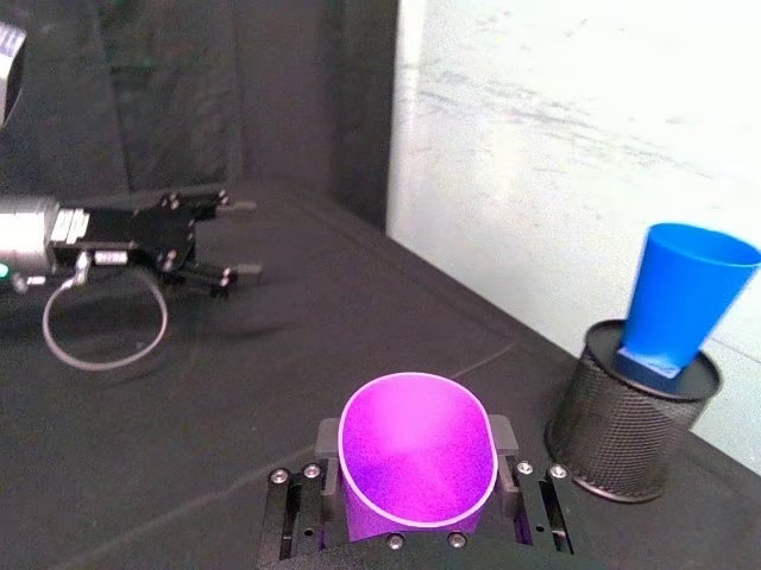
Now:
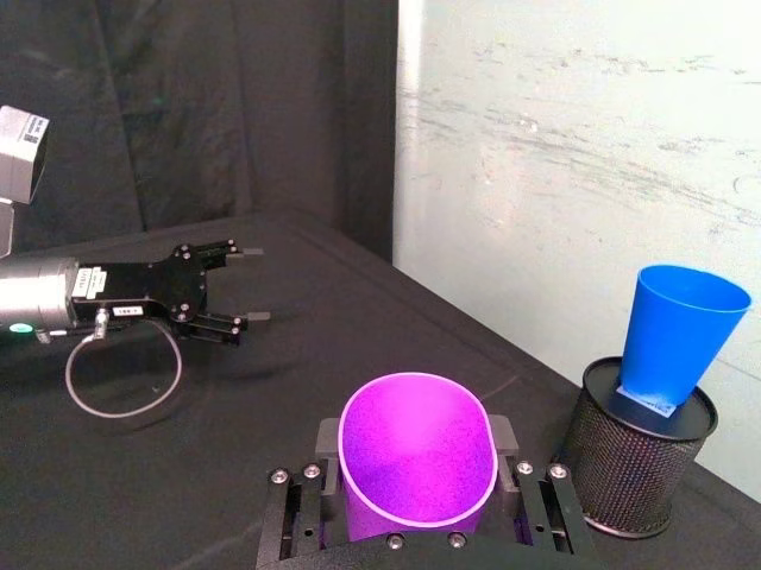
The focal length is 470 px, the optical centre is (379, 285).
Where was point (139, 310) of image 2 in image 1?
[123, 257]
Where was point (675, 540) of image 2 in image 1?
[670, 505]
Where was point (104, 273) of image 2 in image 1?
[86, 217]
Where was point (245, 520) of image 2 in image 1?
[230, 475]
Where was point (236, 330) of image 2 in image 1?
[225, 282]
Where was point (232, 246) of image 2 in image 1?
[223, 198]
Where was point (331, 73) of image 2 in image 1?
[329, 36]
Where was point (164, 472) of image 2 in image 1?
[146, 426]
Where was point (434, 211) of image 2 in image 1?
[430, 187]
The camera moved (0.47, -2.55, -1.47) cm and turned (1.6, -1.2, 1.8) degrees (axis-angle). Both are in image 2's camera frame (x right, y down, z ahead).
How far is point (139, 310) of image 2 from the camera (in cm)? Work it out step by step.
Match in image 1: (123, 257)
Lens distortion: small
With the camera's turn undone = (123, 257) rotated by (-1.6, 1.2, -1.8) degrees = (135, 278)
Parallax in y = 278 − 310 = -32 px
Pixels from centre = 278 − 285 = -7 px
Depth = (focal length × move down − pixels from centre × move ahead) / parallax = (470 × (-2.55) − (-7) × (-1.47)) / (-32) = (-1198.5 − 10.29) / (-32) = -1208.79 / (-32) = 37.8 cm
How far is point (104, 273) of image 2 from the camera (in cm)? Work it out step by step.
Match in image 1: (86, 217)
Lens distortion: small
With the camera's turn undone = (86, 217) rotated by (-1.6, 1.2, -1.8) degrees = (99, 240)
Parallax in y = 240 − 273 = -33 px
Pixels from centre = 240 − 285 = -45 px
Depth = (focal length × move down − pixels from centre × move ahead) / parallax = (470 × (-2.55) − (-45) × (-1.47)) / (-33) = (-1198.5 − 66.15) / (-33) = -1264.65 / (-33) = 38.3 cm
